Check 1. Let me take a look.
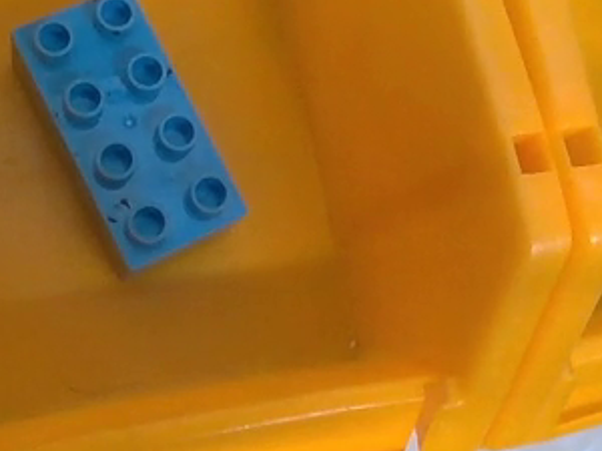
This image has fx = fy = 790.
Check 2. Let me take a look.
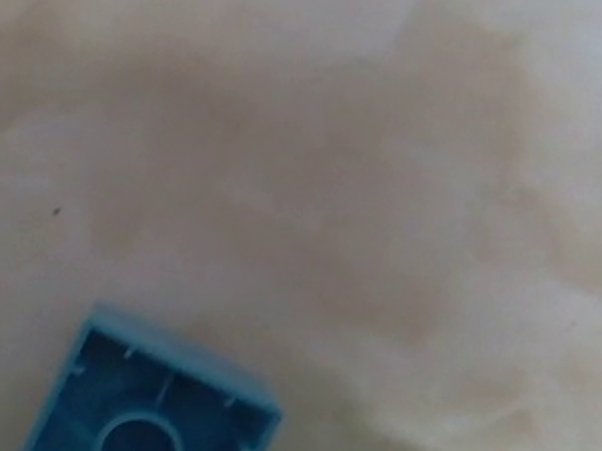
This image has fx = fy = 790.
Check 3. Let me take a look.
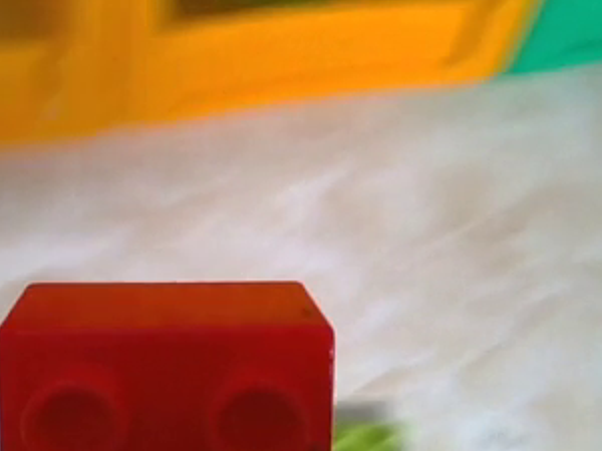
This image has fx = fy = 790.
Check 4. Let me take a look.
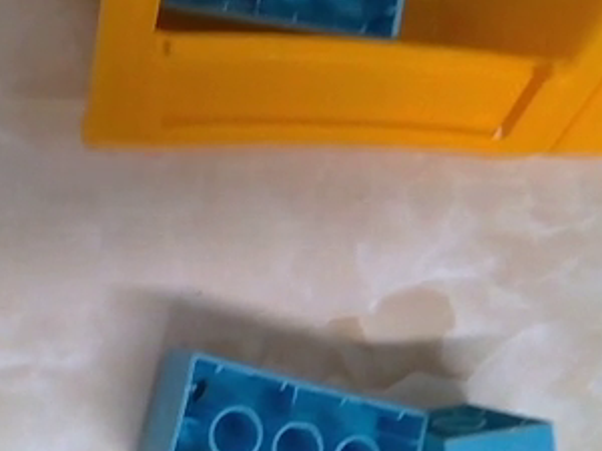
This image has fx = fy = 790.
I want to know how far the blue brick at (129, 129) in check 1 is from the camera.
18.1 centimetres.
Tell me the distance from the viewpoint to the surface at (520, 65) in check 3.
24.7 centimetres.
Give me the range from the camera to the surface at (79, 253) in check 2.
13.0 centimetres.
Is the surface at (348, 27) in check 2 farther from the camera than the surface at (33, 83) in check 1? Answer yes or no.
No.
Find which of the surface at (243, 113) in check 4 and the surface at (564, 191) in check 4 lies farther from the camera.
The surface at (564, 191) in check 4.
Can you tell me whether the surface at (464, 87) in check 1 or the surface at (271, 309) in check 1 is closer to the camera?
The surface at (464, 87) in check 1.
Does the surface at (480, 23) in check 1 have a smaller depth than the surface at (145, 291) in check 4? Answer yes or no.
Yes.
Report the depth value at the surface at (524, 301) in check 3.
28.1 centimetres.
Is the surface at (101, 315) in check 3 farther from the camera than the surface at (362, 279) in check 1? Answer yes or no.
No.
